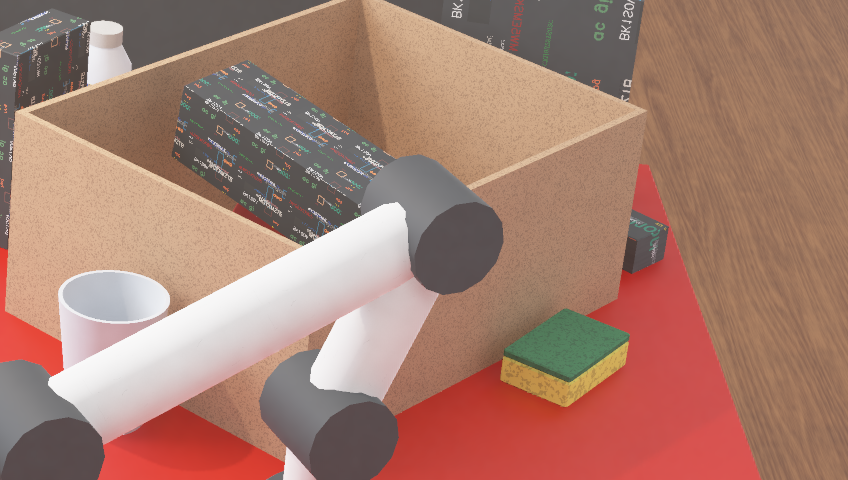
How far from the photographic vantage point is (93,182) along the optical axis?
2.09m

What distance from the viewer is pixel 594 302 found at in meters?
2.31

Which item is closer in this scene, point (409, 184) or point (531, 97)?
point (409, 184)

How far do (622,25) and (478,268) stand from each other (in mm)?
570

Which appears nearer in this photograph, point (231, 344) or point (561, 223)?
point (231, 344)

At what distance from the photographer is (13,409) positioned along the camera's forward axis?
172.2 cm

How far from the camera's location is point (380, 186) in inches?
74.19

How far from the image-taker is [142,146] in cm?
225.0

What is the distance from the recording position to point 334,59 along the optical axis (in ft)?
7.91

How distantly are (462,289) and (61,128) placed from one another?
0.43 meters

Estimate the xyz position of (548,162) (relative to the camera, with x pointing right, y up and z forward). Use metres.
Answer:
(0.095, 0.059, 2.166)

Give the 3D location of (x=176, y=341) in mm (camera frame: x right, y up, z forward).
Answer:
(-154, -63, 1776)

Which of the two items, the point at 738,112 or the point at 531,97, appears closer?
the point at 531,97

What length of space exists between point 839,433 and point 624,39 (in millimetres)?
1660

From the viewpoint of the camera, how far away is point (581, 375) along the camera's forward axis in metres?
2.17

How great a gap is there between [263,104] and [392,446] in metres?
0.38

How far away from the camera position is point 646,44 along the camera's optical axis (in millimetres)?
5123

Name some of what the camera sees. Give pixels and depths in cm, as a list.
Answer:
- sponge [564,357]: 217.6 cm
